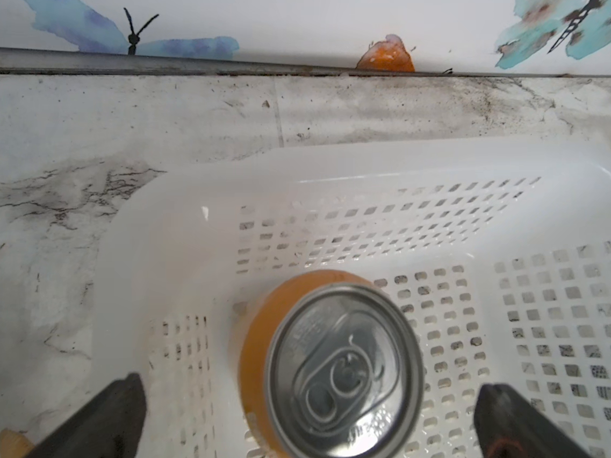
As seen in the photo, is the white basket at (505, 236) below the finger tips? no
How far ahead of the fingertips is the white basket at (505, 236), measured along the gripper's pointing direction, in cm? roughly 13.5 cm
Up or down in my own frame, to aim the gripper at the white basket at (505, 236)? down
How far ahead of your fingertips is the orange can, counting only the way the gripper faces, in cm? roughly 1.8 cm
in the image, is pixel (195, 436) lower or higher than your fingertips lower
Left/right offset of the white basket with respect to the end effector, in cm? 12.8 cm to the right
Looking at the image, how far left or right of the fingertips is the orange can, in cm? 0.7 cm to the right
